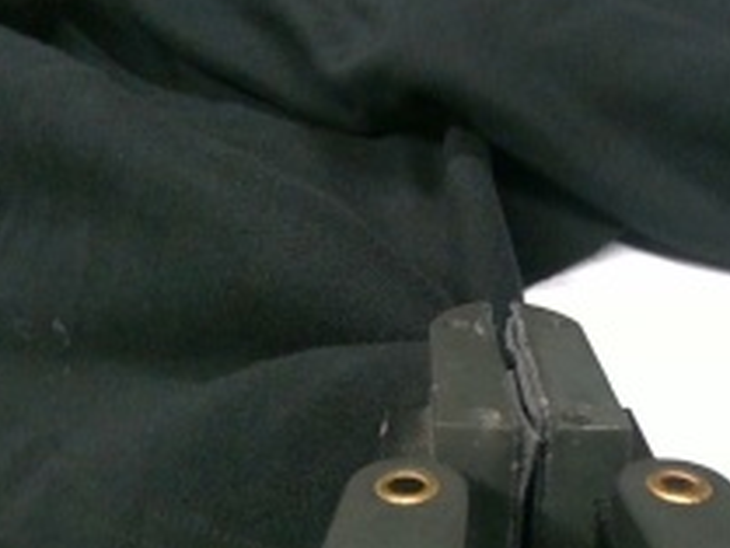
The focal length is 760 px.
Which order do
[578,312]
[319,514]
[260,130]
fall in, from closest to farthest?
[319,514] < [578,312] < [260,130]

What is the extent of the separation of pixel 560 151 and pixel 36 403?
0.141m

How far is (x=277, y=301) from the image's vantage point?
0.585 ft

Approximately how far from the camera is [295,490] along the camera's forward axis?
0.496ft

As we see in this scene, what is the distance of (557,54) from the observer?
0.187m

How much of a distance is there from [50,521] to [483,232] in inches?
4.50

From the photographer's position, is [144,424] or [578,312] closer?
[144,424]

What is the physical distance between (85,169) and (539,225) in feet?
0.386

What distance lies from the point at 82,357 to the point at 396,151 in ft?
0.314

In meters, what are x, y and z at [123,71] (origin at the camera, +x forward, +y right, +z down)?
(0.243, -0.073, -0.061)

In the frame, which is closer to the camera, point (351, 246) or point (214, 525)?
point (214, 525)

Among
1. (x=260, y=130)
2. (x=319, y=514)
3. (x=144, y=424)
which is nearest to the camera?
(x=319, y=514)

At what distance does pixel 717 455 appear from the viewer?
0.166 m

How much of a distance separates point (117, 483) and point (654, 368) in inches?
5.03

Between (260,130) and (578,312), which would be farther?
(260,130)

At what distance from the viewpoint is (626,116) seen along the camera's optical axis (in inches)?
7.16

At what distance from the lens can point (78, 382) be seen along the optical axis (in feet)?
0.621

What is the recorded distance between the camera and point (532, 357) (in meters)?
0.091

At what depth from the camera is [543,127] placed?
0.186m

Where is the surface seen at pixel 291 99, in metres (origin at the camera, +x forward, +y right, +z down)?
(0.217, -0.020, -0.048)

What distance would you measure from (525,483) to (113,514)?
0.110m

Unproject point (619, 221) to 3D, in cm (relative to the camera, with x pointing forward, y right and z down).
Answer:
(19.4, 6.7, -1.4)

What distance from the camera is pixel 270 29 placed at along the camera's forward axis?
0.740 ft
